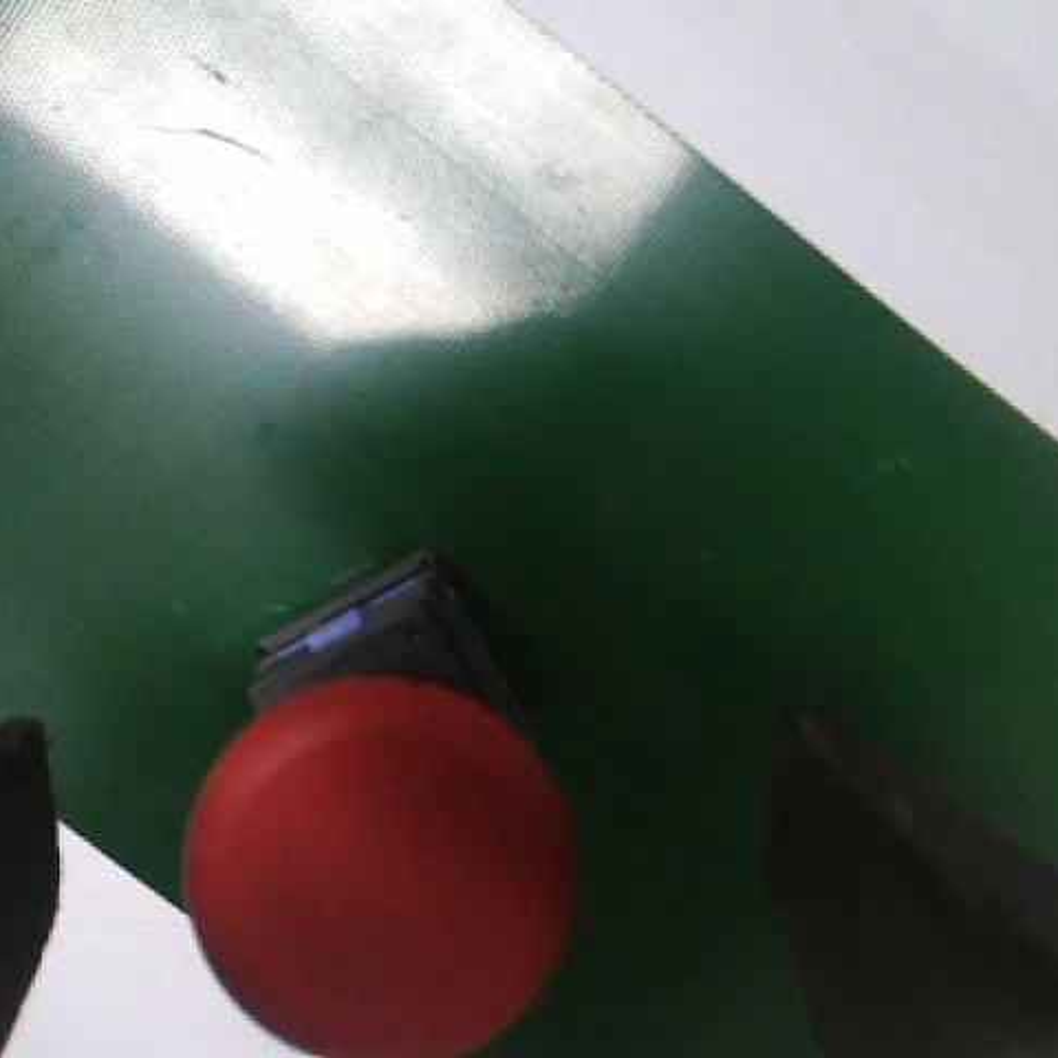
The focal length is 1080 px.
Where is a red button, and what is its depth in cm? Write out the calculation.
Pixel: (382, 871)
Edge pixels: (186, 867), (576, 867)
Size in the image = 576 - 186 = 390 px
Real size ≈ 4.1 cm
Depth = focal length · real size / size in the image = 1080 · 4.1 / 390 = 11.4 cm
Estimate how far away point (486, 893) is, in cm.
10.9
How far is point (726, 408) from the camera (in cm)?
17.1
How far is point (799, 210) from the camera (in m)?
0.237
